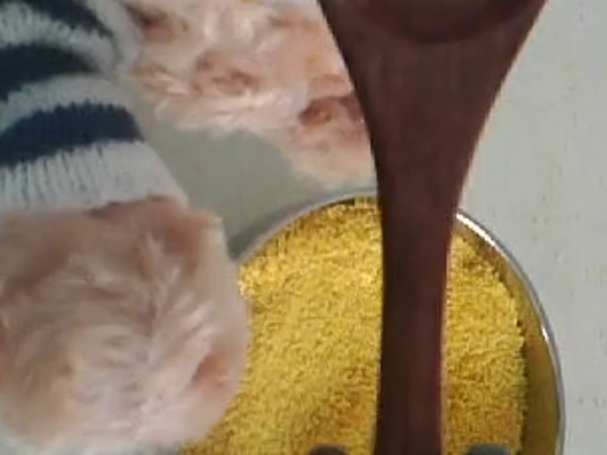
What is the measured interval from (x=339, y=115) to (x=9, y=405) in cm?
8.9

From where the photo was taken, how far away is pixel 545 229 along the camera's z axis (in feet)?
1.35

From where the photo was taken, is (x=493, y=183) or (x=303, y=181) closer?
(x=303, y=181)

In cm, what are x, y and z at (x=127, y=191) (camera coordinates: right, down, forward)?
(-3.0, -0.6, 17.7)

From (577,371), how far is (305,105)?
25.5 centimetres

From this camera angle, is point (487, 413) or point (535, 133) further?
point (535, 133)

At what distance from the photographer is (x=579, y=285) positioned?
16.55 inches

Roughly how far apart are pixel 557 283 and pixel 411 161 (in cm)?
32.3

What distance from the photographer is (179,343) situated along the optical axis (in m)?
0.16

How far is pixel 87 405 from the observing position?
0.16 metres

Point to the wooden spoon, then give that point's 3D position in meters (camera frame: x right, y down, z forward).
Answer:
[419,119], at (0.013, -0.012, 0.107)

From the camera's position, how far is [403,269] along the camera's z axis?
105mm

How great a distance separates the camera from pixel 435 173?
0.348 ft

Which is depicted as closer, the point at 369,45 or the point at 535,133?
the point at 369,45

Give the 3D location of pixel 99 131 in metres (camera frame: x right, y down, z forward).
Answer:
(-0.036, -0.017, 0.182)

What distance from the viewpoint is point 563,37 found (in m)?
0.43

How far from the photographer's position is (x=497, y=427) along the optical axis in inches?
12.69

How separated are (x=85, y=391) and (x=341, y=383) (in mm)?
153
